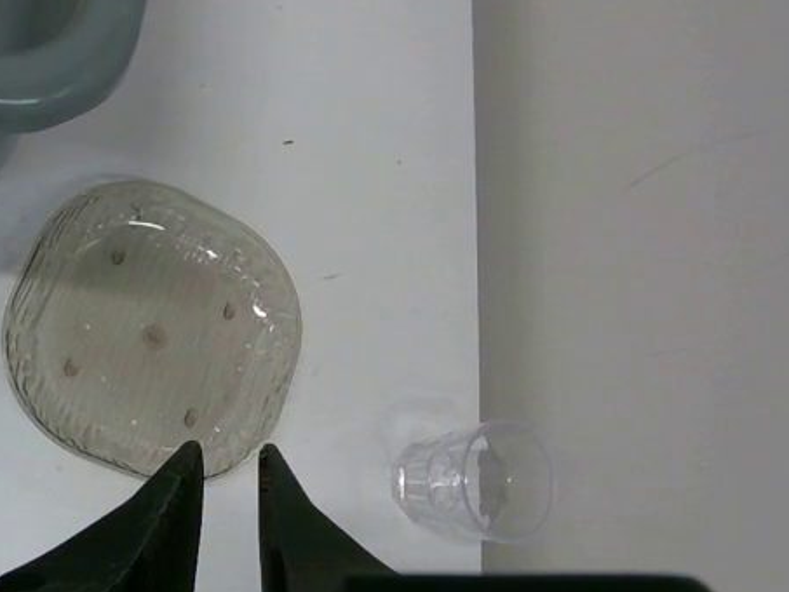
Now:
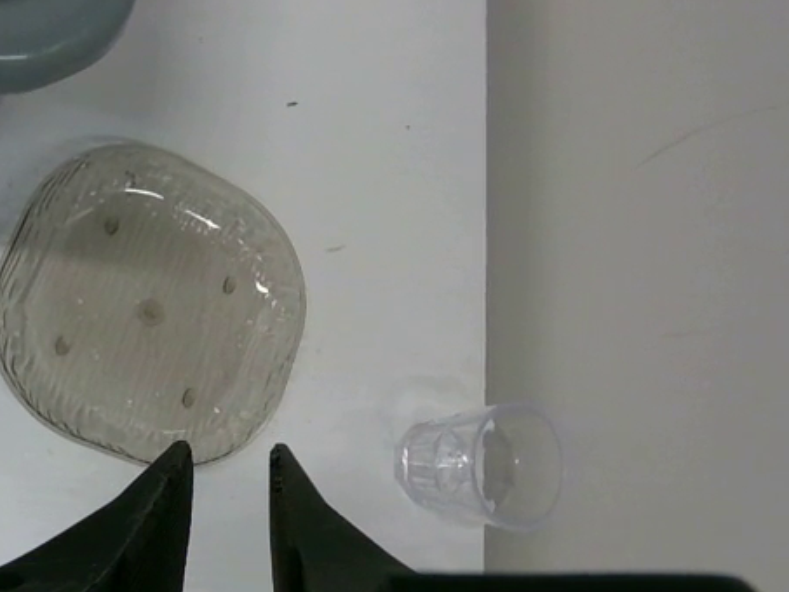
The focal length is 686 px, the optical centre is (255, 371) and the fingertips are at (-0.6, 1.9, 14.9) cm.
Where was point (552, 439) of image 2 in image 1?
[542, 456]
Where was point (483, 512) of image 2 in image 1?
[477, 528]
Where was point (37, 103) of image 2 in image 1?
[48, 143]
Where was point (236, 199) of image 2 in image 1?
[234, 230]
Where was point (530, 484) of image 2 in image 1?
[522, 500]
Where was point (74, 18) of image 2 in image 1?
[80, 66]
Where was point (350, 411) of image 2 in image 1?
[347, 431]
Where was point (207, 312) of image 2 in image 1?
[208, 336]
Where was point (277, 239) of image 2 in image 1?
[275, 268]
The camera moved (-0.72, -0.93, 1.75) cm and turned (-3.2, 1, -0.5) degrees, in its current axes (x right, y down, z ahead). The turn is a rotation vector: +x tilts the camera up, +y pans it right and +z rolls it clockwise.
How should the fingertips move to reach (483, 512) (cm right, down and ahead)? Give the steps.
In image 1: (477, 528)
Lens distortion: small
Without the rotation = (477, 528) rotated by (3.2, -1, 0.5) degrees = (460, 489)
Parallax in x = 460 - 483 = -23 px
Pixels from centre = 460 - 255 = 205 px
Depth = (focal length × move right - pixels from centre × move ahead) / parallax = (686 × (-0.72) - 205 × 1.75) / (-23) = (-493.92 - 358.75) / (-23) = -852.67 / (-23) = 37.1 cm
Right of the camera = (x - centre x) × depth / focal length = (483 - 255) × 37.1 / 686 = 12.3 cm
Down from the camera = (y - centre y) × depth / focal length = (512 - 371) × 37.1 / 686 = 7.6 cm
From the fingertips = (right, down, depth) - fingertips = (12.3, 7.6, 37.1) - (-0.6, 1.9, 14.9) = (12.9, 5.7, 22.2) cm
Would the fingertips close on that exact spot? no
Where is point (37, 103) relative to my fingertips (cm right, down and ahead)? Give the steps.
In image 1: (48, 143)
Lens distortion: small
Without the rotation = (48, 143) rotated by (3.2, -1, 0.5) degrees = (33, 96)
Parallax in y = 96 - 103 = -7 px, too small to triangulate
Depth by eye ≈ 31.7 cm
Right of the camera ≈ -10.2 cm
Down from the camera ≈ -12.5 cm
From the fingertips = (right, down, depth) - fingertips = (-10.2, -12.5, 31.7) - (-0.6, 1.9, 14.9) = (-9.6, -14.4, 16.8) cm
Would the fingertips close on that exact spot? no
